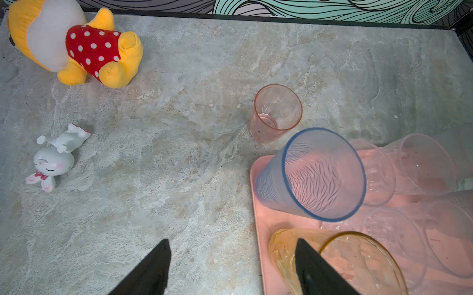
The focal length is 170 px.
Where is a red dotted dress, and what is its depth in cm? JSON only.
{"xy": [91, 43], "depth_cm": 25.7}
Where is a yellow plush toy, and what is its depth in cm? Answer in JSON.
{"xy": [73, 47], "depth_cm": 25.7}
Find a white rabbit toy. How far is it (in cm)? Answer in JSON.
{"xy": [53, 161], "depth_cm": 23.2}
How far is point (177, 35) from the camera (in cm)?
36.0
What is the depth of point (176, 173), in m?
0.278
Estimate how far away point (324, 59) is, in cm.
39.3
